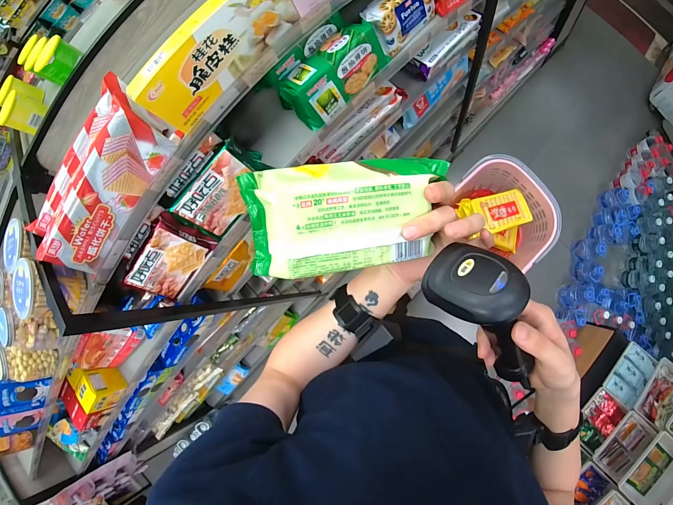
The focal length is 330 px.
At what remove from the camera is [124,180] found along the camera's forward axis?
0.354 meters

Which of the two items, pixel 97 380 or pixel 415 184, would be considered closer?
pixel 415 184

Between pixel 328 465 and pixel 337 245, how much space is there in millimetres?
190

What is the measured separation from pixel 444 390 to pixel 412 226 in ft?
0.612

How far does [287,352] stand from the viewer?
1.460 feet

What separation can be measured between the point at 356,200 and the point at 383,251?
5.8cm

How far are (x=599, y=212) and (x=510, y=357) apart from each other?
1533mm

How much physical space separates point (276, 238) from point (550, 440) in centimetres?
41.4

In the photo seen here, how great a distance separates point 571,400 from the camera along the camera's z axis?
10.89 inches

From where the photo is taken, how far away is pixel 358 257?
0.309 m

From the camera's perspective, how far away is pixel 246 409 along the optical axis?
1.101 ft

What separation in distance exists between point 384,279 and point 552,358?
0.724 ft

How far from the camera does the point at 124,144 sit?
12.76 inches

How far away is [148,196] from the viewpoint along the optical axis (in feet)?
1.288

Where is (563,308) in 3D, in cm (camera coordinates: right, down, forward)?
(108.1, 25.9, 130.3)

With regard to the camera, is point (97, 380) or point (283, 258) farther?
point (97, 380)

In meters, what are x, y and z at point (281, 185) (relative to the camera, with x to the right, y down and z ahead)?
(-0.047, -0.058, 0.280)

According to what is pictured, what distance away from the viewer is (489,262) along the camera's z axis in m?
0.268

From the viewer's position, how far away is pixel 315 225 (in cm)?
28.9

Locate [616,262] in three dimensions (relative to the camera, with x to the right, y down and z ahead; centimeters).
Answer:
(151.3, 3.8, 132.3)
